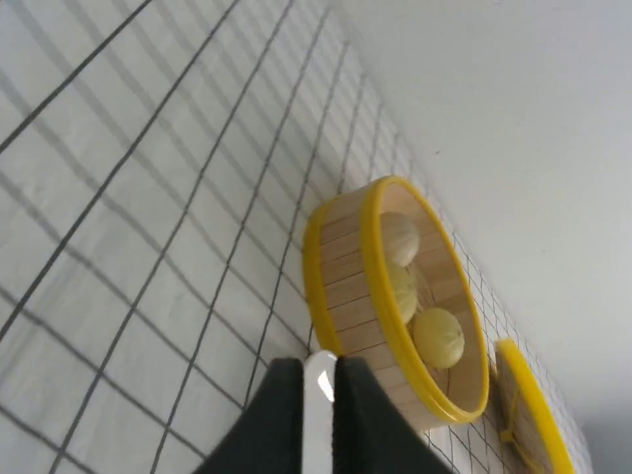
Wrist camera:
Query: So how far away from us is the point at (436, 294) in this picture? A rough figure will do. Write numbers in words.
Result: twenty-four inches
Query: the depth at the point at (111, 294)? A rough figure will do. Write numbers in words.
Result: twelve inches
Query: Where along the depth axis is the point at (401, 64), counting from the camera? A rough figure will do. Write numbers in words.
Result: thirty-two inches
